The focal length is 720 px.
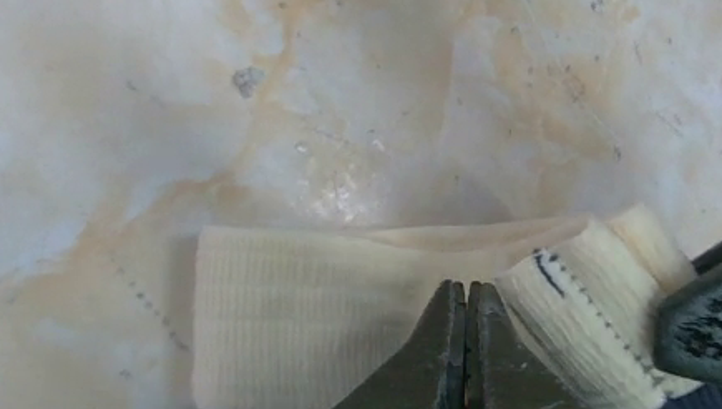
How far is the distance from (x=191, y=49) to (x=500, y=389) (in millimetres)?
110

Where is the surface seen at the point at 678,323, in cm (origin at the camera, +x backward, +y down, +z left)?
(-11.1, 1.9, -5.2)

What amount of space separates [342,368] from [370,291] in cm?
1.6

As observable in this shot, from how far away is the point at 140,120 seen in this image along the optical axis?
15.9 cm

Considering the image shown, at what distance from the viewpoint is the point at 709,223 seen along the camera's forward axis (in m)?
0.200

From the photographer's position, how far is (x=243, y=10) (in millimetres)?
169

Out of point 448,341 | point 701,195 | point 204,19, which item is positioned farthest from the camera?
point 701,195

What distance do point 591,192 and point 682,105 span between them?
4.5 cm

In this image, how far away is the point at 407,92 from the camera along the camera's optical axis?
0.178 metres

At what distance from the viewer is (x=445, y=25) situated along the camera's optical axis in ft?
0.604

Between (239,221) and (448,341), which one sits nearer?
(448,341)

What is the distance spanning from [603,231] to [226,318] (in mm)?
73

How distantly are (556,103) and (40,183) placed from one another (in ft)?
0.408

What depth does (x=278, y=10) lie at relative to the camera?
0.172 metres

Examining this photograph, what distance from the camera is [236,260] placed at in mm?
142

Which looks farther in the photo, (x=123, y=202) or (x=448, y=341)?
(x=123, y=202)

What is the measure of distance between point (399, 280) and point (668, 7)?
0.423ft

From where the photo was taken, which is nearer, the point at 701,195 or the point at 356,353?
the point at 356,353

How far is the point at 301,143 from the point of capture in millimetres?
169

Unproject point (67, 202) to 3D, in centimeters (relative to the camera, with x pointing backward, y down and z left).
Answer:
(-15.3, 0.0, 5.8)

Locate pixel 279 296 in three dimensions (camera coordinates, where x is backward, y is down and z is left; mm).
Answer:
(-143, 18, 15)

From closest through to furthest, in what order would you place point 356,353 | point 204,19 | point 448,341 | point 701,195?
point 448,341 < point 356,353 < point 204,19 < point 701,195

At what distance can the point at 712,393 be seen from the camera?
11.9cm
